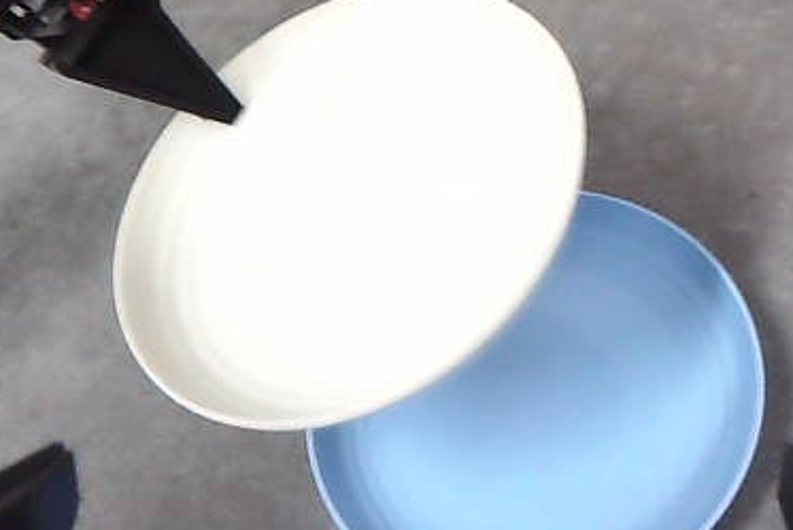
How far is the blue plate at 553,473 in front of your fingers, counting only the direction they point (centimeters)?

24.2 centimeters ahead.

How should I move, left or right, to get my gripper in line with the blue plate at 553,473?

Right, judging by the image.

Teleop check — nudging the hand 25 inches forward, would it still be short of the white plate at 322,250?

No

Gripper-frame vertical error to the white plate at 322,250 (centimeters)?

Move the gripper 7.0 centimeters down.

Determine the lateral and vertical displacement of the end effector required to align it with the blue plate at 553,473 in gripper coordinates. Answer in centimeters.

Shift 5.4 centimeters right and 16.9 centimeters down.

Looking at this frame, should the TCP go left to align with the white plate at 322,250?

Yes

